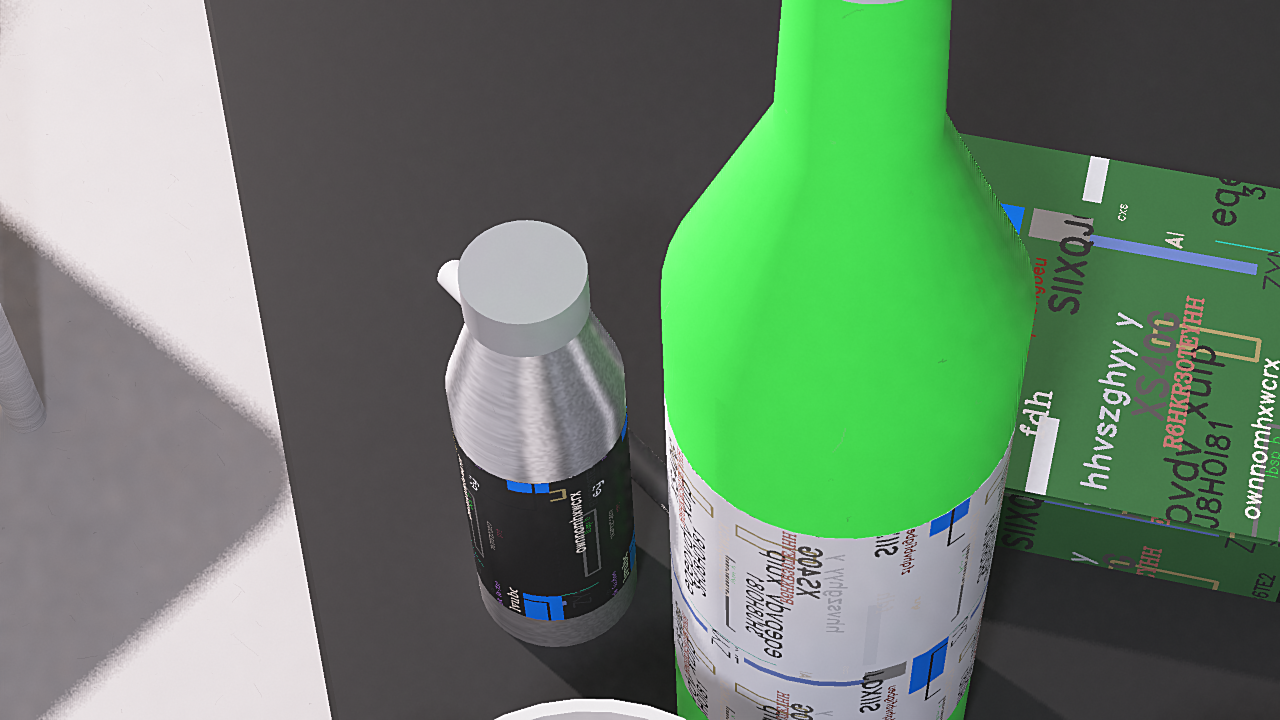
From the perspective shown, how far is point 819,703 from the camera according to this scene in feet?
1.815

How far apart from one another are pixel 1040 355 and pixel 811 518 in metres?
0.196

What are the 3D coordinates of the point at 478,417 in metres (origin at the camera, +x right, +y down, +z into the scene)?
(-0.039, 0.014, 0.569)

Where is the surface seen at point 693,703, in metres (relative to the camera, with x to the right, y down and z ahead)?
(0.013, 0.086, 0.597)

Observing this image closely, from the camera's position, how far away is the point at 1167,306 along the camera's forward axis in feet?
2.209

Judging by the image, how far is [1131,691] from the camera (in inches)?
25.05

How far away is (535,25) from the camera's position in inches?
30.79

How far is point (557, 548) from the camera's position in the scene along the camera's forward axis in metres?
0.607

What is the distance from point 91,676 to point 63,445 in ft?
0.645

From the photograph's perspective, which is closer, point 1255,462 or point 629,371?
point 1255,462

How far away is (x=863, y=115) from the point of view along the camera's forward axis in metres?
0.419

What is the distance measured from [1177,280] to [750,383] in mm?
254

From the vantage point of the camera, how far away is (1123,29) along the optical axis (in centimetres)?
77.3

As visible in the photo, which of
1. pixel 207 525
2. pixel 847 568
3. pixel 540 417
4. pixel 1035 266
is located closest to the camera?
pixel 847 568

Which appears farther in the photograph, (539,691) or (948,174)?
(539,691)

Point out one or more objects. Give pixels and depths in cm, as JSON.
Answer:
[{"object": "bottle", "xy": [541, 438], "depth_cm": 56.8}]

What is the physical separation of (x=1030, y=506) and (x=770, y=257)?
21.9 cm

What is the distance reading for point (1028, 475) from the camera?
64.3 cm
